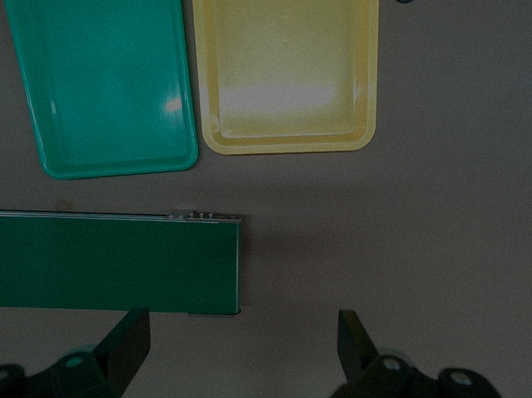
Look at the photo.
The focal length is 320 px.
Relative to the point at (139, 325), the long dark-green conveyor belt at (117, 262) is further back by 35 cm.
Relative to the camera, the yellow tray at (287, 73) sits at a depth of 50 cm.
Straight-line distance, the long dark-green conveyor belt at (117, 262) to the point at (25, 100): 30 cm.
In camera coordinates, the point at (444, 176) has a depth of 53 cm.
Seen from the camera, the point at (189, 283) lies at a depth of 49 cm.
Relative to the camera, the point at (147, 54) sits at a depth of 49 cm.
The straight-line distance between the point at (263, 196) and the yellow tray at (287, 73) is 20 cm.
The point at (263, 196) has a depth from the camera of 54 cm.
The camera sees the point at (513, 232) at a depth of 55 cm.
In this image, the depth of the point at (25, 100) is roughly 51 cm.
